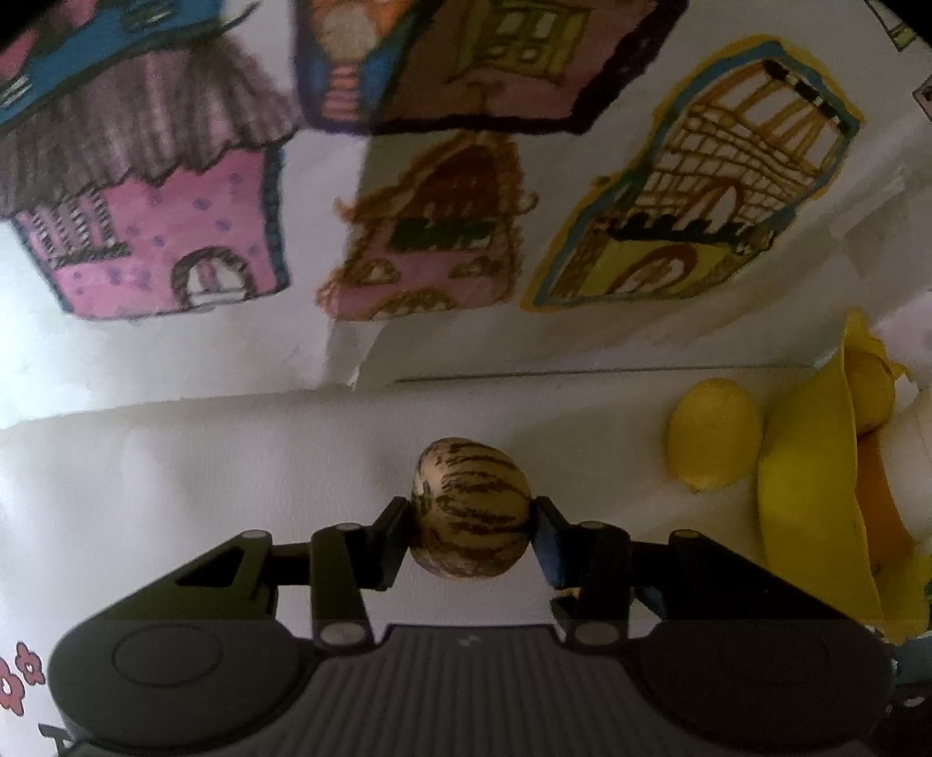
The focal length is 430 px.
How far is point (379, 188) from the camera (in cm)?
7.2
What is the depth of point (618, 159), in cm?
7.6
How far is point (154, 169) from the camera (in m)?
0.055
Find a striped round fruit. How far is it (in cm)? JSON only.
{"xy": [470, 498], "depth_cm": 13.1}
